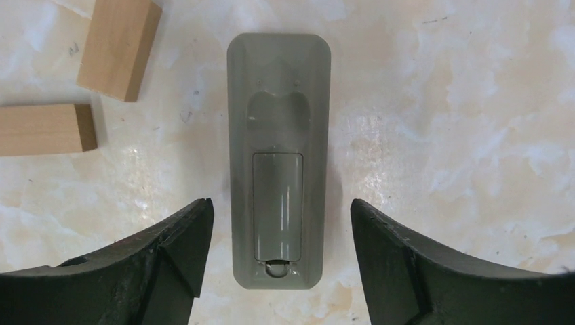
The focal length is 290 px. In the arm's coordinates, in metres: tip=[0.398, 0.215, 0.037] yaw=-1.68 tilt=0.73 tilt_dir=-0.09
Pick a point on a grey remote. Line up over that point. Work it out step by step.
Grey remote: at (279, 159)
Going straight down, the gripper lands at: (279, 204)
Error right in the image: about -0.001 m
Error up in the image: about 0.024 m
Image right, in the arm's axes = (cos(yaw), sin(yaw)) = (cos(-1.68), sin(-1.68)) = (-0.109, -0.994)
Image up, in the arm's axes = (-sin(yaw), cos(yaw)) = (0.994, -0.109)
Move = error right * image right + error up * image up = -0.001 * (-0.109, -0.994) + 0.024 * (0.994, -0.109) = (0.024, -0.002) m
Goal = tip + move = (0.398, 0.215) + (0.024, -0.002) = (0.422, 0.213) m
Length of the move = sqrt(0.024^2 + (-0.002)^2) = 0.024 m
Lined up to begin with (within 0.02 m)? 0.024 >= 0.02, so no
